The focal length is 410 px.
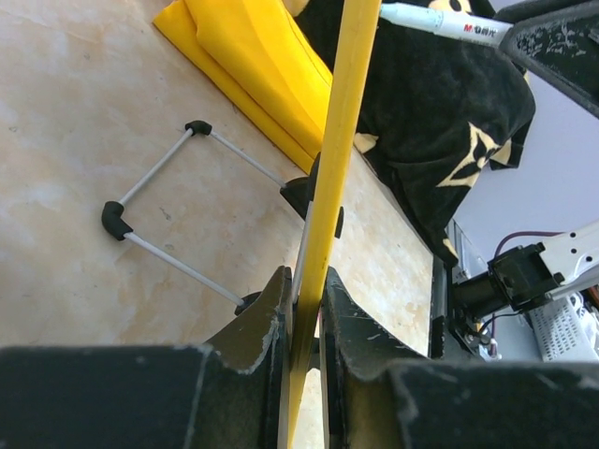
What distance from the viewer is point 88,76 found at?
0.961 ft

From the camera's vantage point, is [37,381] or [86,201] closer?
[37,381]

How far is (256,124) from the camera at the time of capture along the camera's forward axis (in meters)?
0.440

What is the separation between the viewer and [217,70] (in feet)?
1.341

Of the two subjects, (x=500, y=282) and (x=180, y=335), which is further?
(x=500, y=282)

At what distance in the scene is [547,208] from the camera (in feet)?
2.777

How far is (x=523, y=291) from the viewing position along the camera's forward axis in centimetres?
56.1

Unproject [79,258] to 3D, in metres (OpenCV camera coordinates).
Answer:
(-0.121, 0.019, 0.222)

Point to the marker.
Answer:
(445, 20)

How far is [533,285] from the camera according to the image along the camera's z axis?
55.3 cm

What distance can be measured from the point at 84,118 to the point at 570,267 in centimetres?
58.4

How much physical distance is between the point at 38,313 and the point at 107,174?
4.05 inches

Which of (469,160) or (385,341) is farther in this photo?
(469,160)

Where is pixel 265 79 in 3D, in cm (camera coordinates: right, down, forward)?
(-3.6, -15.1, 42.2)

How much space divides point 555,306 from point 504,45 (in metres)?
0.940

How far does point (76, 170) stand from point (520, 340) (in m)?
0.884

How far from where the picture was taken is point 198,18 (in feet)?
1.274

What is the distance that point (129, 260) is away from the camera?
24.5 centimetres
